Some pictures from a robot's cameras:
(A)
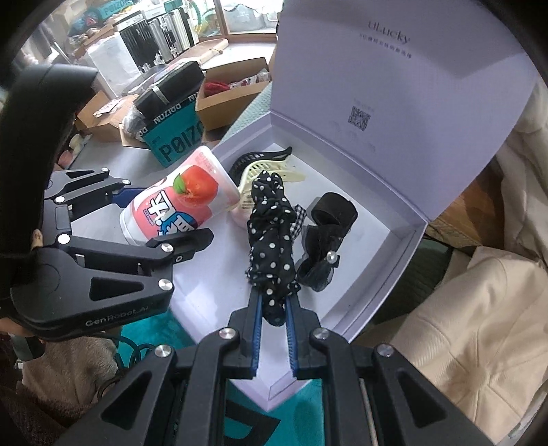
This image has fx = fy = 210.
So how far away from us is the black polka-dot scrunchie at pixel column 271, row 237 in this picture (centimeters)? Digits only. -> 13.0
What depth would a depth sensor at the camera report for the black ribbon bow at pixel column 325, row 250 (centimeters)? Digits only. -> 19.1
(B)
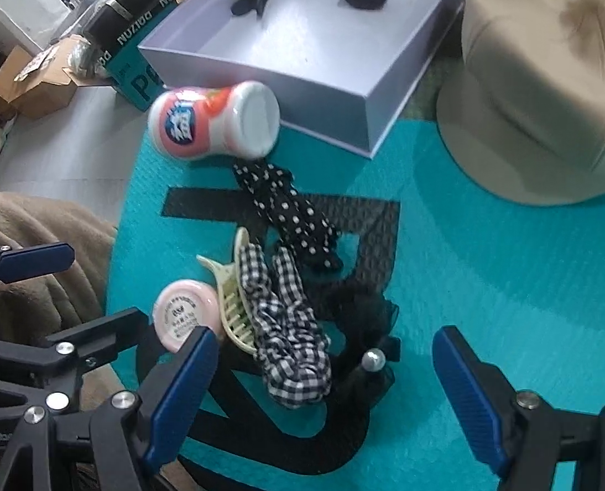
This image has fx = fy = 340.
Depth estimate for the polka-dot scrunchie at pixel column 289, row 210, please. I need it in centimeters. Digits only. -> 20.0
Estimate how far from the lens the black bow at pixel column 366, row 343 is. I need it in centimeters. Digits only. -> 16.8
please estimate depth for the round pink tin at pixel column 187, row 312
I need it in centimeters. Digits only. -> 19.3
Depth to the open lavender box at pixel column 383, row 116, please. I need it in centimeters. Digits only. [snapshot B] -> 19.5
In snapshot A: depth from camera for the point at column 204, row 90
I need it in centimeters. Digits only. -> 50.5
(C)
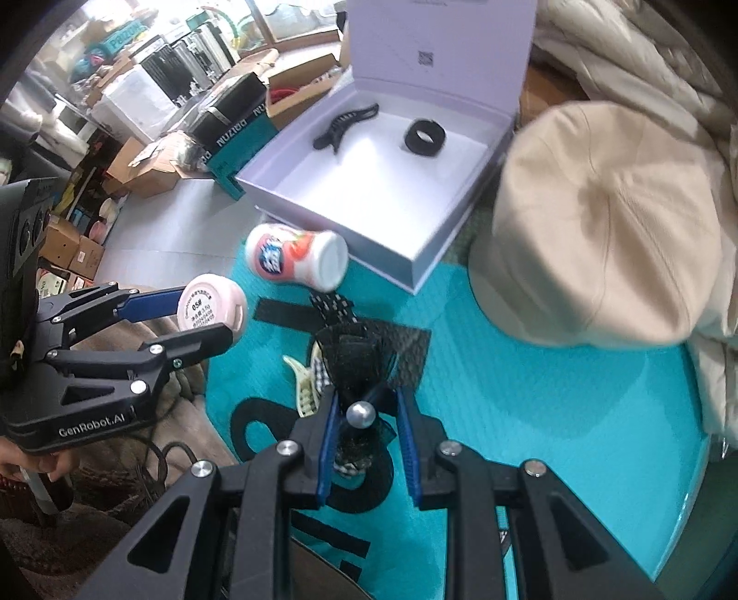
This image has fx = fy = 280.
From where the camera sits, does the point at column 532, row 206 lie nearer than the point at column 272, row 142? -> yep
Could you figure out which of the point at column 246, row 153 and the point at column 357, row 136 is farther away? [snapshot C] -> point at column 246, row 153
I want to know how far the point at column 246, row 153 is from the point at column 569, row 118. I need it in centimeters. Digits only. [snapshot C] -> 92.8
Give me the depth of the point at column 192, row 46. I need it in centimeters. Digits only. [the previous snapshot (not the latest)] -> 28.2
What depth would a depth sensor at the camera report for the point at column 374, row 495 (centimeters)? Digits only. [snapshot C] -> 21.0
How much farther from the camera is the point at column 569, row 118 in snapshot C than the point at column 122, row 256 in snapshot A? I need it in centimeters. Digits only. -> 5.1
